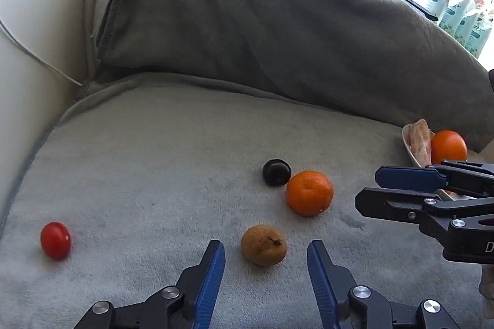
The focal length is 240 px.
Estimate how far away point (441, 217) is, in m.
0.10
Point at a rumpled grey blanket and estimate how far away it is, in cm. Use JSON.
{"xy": [271, 25], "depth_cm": 23.5}
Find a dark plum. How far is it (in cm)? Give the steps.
Location: (277, 171)
Endpoints: (262, 172), (291, 172)
Size in the image = 291 - 262 = 29 px
Physical size: about 2.5 cm
Distance from the camera = focal length * physical size / size in the image = 240 * 2.5 / 29 = 20.7 cm
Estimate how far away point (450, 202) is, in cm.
10.3
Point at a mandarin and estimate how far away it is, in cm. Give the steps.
Location: (309, 193)
Endpoints: (287, 204), (330, 182)
Size in the image = sqrt((330 - 287)^2 + (204 - 182)^2) = 48 px
Physical size: about 3.8 cm
Distance from the camera = focal length * physical size / size in the image = 240 * 3.8 / 48 = 19.0 cm
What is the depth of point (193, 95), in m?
0.27
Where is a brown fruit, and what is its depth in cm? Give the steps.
Location: (264, 245)
Endpoints: (240, 246), (287, 246)
Size in the image = 287 - 240 = 47 px
Physical size: about 2.9 cm
Distance from the camera = focal length * physical size / size in the image = 240 * 2.9 / 47 = 14.8 cm
